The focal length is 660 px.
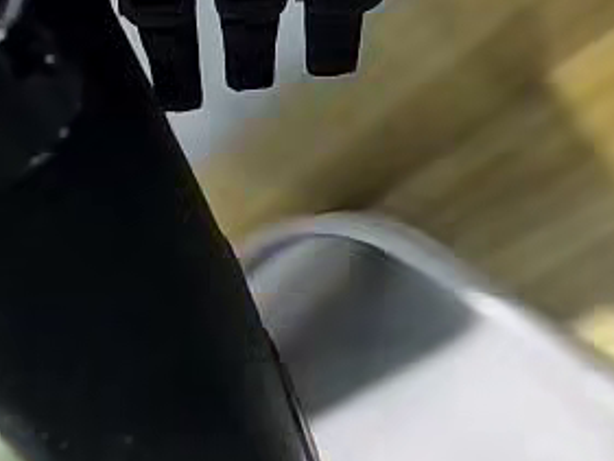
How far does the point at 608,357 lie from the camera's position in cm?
24.1

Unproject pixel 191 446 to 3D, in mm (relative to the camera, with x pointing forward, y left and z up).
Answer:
(76, 13, -24)

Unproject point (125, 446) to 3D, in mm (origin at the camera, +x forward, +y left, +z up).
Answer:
(73, 20, -23)

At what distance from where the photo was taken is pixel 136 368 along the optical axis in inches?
2.68

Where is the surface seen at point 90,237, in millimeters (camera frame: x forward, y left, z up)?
(59, 20, -1)

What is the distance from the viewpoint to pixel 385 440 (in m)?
0.282

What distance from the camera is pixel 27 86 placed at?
0.164ft

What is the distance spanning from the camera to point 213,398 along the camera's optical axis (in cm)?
7.5

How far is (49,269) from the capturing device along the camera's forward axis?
0.059 m

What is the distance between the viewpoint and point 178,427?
7.4 centimetres

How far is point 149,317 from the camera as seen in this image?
0.066 metres

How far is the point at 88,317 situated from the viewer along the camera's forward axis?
0.063 meters
